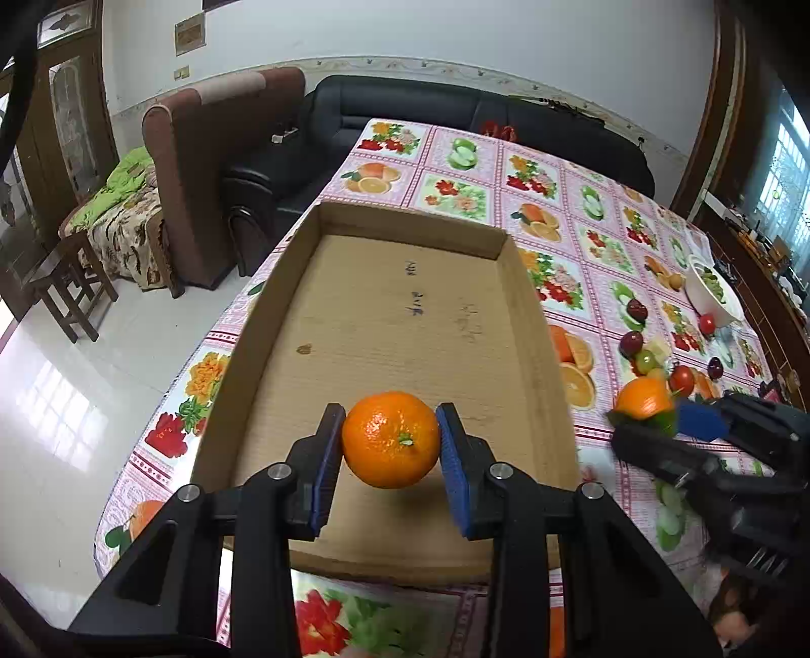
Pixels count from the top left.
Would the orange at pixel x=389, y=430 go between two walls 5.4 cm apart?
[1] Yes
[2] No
[1]
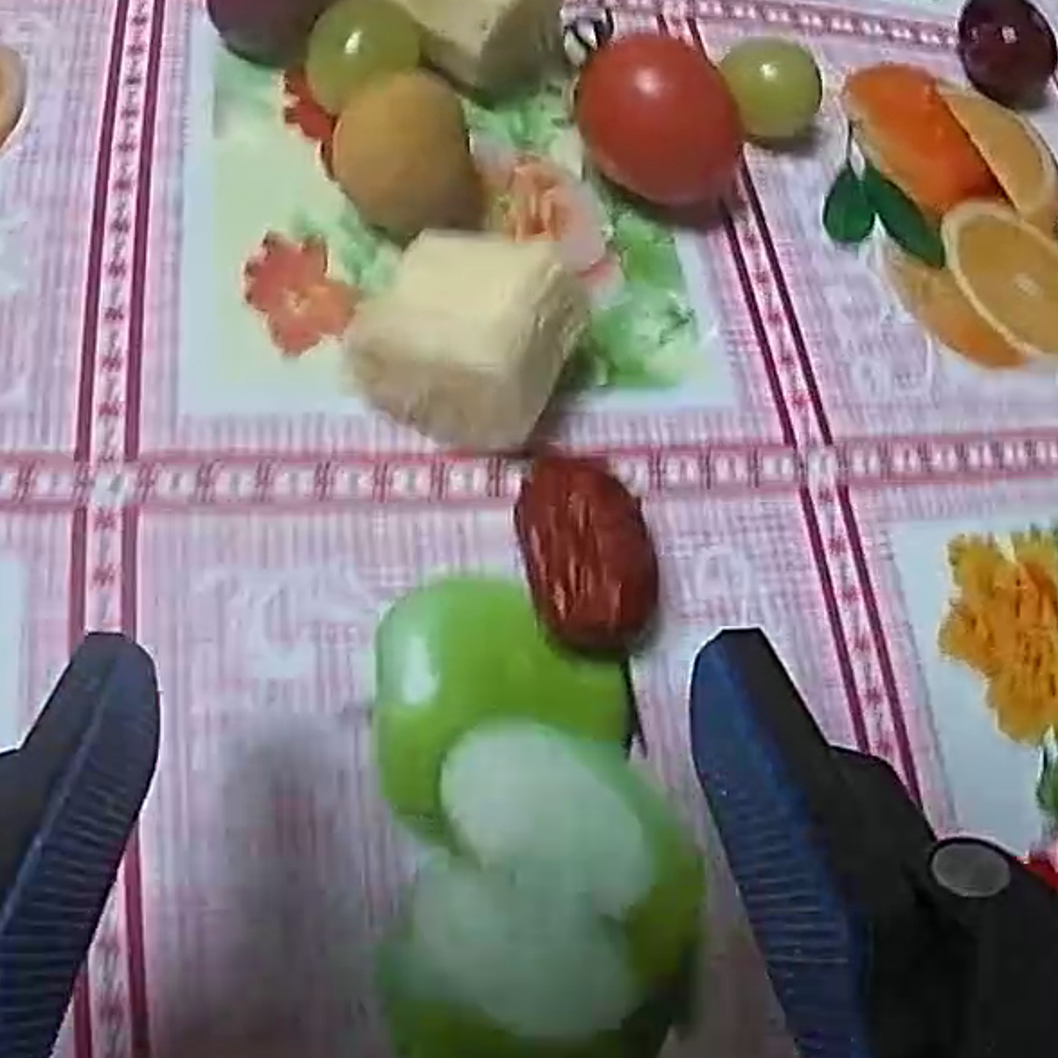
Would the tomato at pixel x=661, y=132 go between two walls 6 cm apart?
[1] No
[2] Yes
[2]
